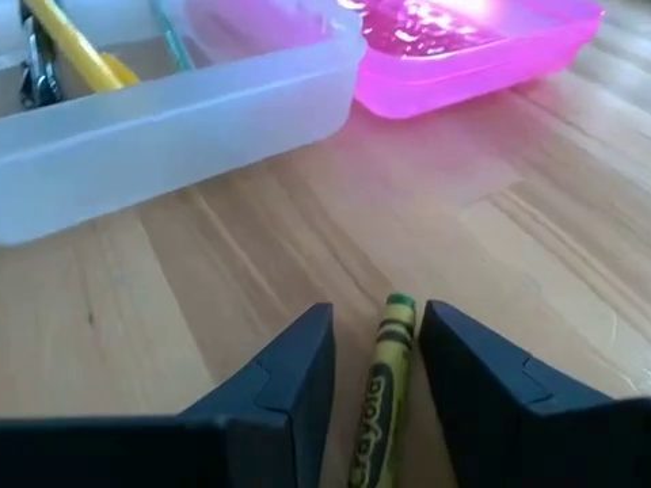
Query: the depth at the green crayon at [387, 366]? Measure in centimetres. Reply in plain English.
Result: The estimated depth of the green crayon at [387, 366] from the camera is 9.6 centimetres.
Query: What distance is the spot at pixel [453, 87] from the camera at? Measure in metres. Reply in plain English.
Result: The spot at pixel [453, 87] is at a depth of 0.162 metres.
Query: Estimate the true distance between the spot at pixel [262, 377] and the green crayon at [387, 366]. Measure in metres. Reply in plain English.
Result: A string stretched from the spot at pixel [262, 377] to the green crayon at [387, 366] would measure 0.037 metres.
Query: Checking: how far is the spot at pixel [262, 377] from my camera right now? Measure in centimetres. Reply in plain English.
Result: The camera is separated from the spot at pixel [262, 377] by 6.8 centimetres.
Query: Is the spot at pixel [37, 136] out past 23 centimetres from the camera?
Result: No.
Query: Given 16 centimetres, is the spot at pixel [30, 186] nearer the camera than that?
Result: Yes.
